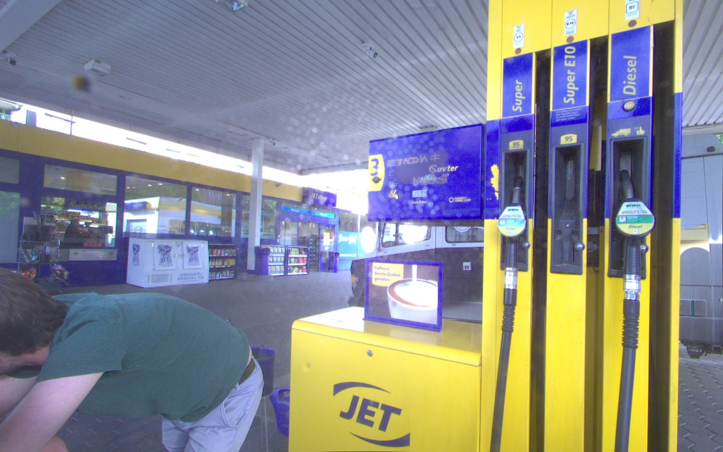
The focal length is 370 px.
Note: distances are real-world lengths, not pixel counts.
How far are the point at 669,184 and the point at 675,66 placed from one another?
1.09ft

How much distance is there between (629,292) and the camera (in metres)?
4.26

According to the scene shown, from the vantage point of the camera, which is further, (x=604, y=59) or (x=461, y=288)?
(x=461, y=288)

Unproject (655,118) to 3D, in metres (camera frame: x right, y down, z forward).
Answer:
(0.90, -0.34, 1.13)

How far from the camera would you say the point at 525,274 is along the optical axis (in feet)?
16.1

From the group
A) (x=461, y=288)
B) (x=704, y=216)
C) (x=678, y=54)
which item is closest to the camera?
(x=678, y=54)

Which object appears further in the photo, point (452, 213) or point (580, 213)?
point (452, 213)

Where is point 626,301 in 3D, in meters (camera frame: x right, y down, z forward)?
(3.04, 0.75, 4.26)

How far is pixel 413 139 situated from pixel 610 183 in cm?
64

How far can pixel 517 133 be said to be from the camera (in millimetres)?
1365

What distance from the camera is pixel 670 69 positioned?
1164mm

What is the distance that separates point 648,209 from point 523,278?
3.99 metres

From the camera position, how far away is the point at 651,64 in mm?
1136

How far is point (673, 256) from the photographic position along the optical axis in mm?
1138

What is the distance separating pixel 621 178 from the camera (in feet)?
4.00

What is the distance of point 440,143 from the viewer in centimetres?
152

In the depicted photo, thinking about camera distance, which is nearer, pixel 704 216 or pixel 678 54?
pixel 678 54

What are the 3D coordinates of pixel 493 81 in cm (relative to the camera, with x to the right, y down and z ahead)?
(42, -47, 118)

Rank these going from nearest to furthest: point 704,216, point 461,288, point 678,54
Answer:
point 678,54, point 704,216, point 461,288

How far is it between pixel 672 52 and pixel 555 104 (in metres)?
0.34

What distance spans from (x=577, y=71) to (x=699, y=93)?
64 cm

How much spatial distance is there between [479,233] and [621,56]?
0.67 m

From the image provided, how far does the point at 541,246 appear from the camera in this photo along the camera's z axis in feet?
4.03
